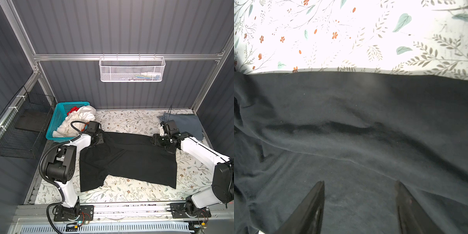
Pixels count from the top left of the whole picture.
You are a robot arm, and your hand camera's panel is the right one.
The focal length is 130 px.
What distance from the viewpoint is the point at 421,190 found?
16.9cm

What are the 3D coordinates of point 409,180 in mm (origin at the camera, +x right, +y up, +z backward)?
(77, -78, -169)

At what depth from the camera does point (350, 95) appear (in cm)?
21.6

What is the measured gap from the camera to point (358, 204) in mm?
214

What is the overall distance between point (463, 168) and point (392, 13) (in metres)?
0.221

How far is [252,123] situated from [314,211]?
27.2cm

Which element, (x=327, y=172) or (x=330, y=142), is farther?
(x=327, y=172)

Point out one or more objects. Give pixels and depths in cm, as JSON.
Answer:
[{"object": "black t-shirt", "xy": [381, 111], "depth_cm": 19.2}]

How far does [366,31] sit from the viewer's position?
213mm

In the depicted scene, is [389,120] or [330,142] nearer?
[389,120]

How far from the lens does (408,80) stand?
17.7 centimetres

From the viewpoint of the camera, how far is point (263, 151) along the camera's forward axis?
1.018 ft

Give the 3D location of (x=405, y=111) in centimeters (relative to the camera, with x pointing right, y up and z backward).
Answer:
(7.6, 0.8, -17.7)

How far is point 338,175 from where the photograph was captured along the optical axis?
23.0 centimetres

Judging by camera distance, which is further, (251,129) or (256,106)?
(256,106)

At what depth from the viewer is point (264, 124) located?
27.9 centimetres

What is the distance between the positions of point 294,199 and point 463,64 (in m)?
0.355

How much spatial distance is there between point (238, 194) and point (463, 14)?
55.2 cm
